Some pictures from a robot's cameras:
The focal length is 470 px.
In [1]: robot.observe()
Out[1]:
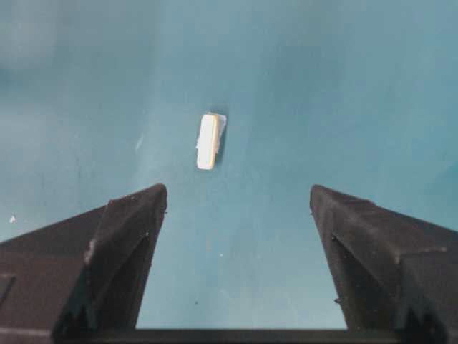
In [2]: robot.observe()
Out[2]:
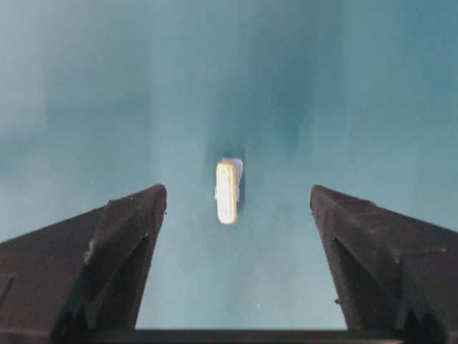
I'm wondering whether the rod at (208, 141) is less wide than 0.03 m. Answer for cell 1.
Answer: yes
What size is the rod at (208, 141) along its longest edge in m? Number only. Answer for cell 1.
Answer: 0.026
